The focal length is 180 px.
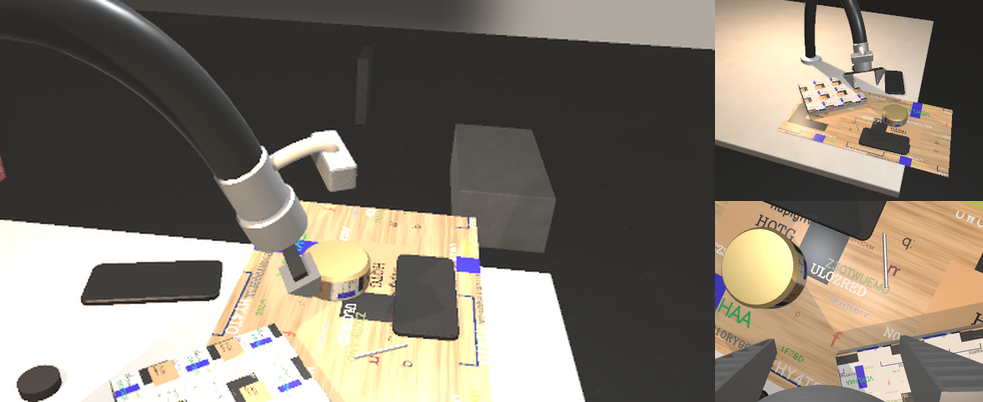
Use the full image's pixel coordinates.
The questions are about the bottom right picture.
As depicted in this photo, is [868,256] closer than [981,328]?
No

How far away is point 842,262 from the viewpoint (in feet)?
0.698

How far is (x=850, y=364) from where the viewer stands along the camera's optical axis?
0.611 feet

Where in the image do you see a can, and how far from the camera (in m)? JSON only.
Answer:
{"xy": [764, 269], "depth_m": 0.186}

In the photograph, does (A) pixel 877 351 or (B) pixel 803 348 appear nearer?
(A) pixel 877 351

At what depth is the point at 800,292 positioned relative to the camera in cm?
21.0

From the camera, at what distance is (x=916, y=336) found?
0.200 metres

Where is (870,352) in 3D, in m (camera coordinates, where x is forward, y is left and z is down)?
(0.184, -0.022, 0.051)

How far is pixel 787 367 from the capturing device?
21.6 cm

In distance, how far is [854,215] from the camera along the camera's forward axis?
8.05 inches

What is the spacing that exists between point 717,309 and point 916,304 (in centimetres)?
23.7

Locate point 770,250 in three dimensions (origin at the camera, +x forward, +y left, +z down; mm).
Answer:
(185, 79, -51)

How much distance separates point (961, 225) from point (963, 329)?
0.112 metres

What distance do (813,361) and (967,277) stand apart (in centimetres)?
19.3

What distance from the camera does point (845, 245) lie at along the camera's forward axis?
0.213 m

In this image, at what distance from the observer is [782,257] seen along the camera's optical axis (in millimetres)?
184

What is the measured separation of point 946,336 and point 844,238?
0.490ft
